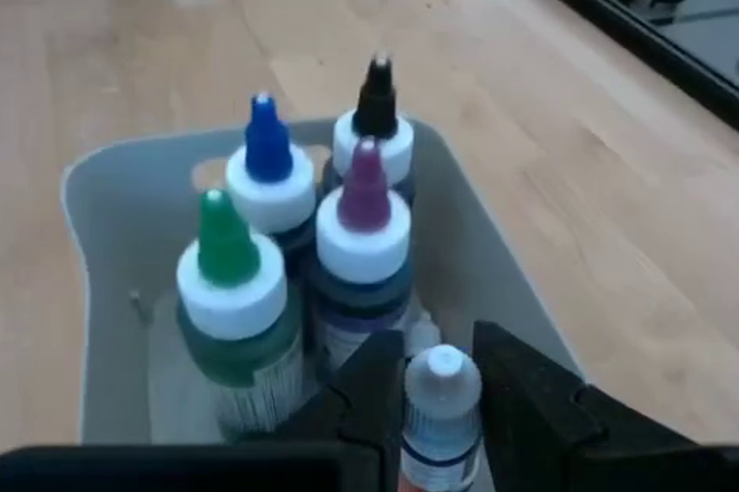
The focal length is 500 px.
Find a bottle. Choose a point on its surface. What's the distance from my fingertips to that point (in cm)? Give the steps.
Where the fingertips would meet: at (438, 341), depth ≈ 10.9 cm
Bottle: at (236, 309), depth ≈ 12.4 cm
Ahead = object depth − fingertip depth = 12.4 − 10.9 = 1.5 cm
Right of the fingertips ≈ -4.8 cm
Down from the fingertips ≈ -0.5 cm
Distance = √(ahead² + right² + down²) = √(1.5² + (-4.8)² + (-0.5)²) = 5.1 cm
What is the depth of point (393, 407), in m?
0.07
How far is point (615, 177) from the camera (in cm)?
32.3
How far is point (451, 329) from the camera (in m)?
0.22
